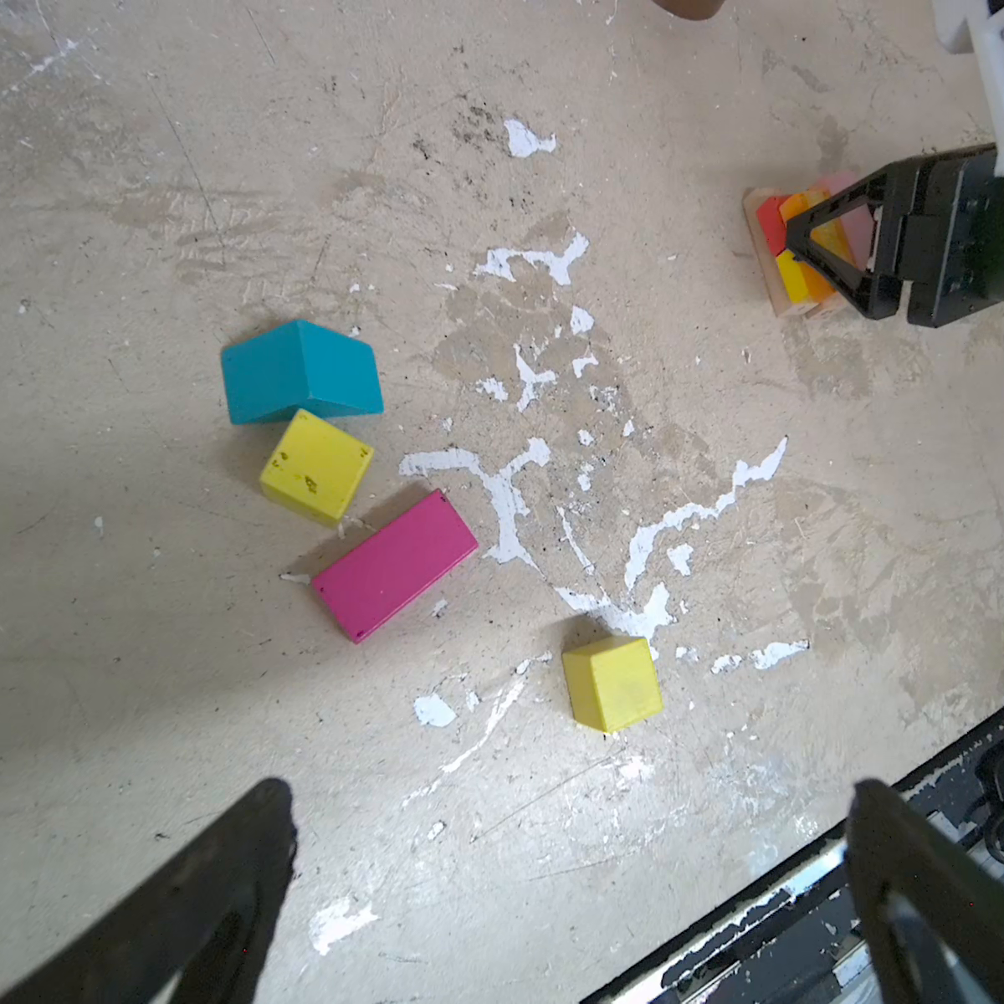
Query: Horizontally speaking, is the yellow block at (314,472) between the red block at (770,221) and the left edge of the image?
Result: Yes.
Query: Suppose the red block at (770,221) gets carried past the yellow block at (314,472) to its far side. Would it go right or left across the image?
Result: Left.
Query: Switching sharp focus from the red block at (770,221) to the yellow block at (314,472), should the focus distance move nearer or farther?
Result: Nearer.
